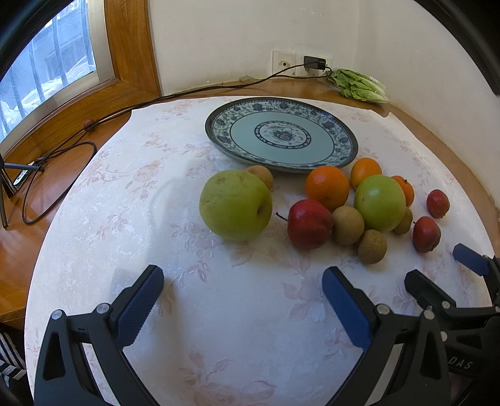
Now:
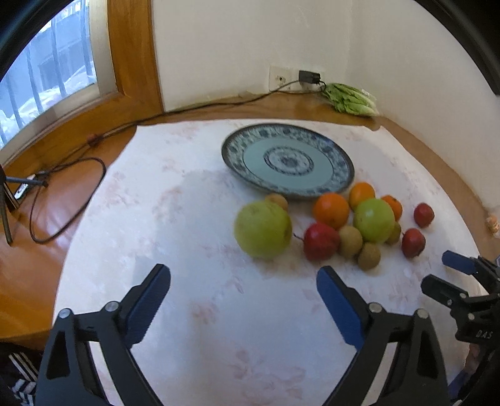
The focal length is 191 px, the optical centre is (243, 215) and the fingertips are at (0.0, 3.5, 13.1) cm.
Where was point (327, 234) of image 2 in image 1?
[317, 213]
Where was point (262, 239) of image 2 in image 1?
[228, 215]
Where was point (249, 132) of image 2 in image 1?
[242, 106]
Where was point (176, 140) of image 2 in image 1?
[165, 117]
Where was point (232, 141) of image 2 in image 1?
[221, 114]
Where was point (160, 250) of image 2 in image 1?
[126, 228]
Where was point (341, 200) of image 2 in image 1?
[338, 175]
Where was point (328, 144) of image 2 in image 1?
[329, 119]
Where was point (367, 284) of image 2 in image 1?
[369, 281]
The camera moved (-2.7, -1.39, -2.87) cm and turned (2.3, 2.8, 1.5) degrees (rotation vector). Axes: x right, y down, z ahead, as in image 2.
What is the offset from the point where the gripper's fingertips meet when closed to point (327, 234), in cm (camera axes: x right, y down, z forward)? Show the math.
In image 1: (317, 213)
Lens distortion: too large to triangulate
Estimated depth ≈ 14.0 cm
Right of the camera ≈ 6.6 cm
Down from the camera ≈ 1.5 cm
Offset = (right, down, depth) - fingertips = (6.6, 1.5, 14.0) - (0.0, 3.5, 13.1) = (6.6, -2.0, 0.9) cm
Between the fingers? no
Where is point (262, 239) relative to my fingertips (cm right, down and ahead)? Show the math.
In image 1: (228, 215)
Lens distortion: small
With the camera's turn undone = (228, 215) rotated by (-2.3, -2.8, -1.5) degrees = (219, 223)
Disparity in x = 219 - 262 = -43 px
Pixels from centre = 219 - 243 = -24 px
Depth = (focal length × move right - pixels from centre × move ahead) / disparity = (191 × (-2.7) - (-24) × (-2.87)) / (-43) = (-515.7 - 68.88) / (-43) = -584.58 / (-43) = 13.6 cm
Right of the camera = (x - centre x) × depth / focal length = (262 - 243) × 13.6 / 191 = 1.4 cm
Down from the camera = (y - centre y) × depth / focal length = (239 - 215) × 13.6 / 191 = 1.7 cm
Offset = (right, down, depth) - fingertips = (1.4, 1.7, 13.6) - (0.0, 3.5, 13.1) = (1.4, -1.8, 0.5) cm
Between the fingers? maybe
